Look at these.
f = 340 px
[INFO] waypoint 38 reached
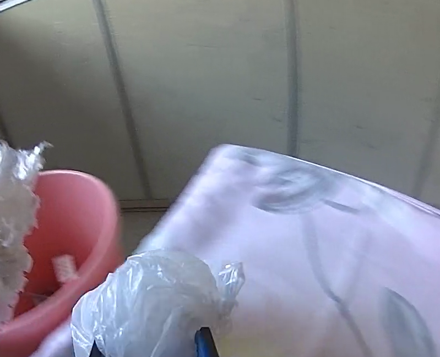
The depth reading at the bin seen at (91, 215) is 36.7 centimeters.
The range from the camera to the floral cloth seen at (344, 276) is 23.7 centimeters.
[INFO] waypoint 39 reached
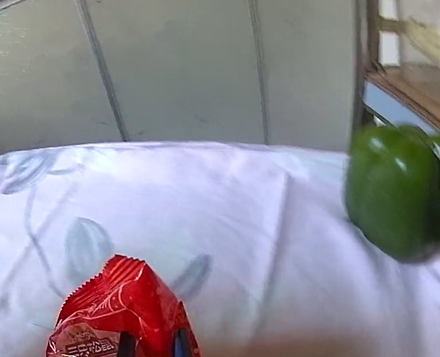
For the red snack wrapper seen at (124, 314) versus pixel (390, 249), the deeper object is pixel (390, 249).
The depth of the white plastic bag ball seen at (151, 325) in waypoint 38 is 9.5 centimeters.
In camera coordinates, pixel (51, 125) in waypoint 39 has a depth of 79.7 centimeters.
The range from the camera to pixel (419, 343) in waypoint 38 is 18.6 centimeters.
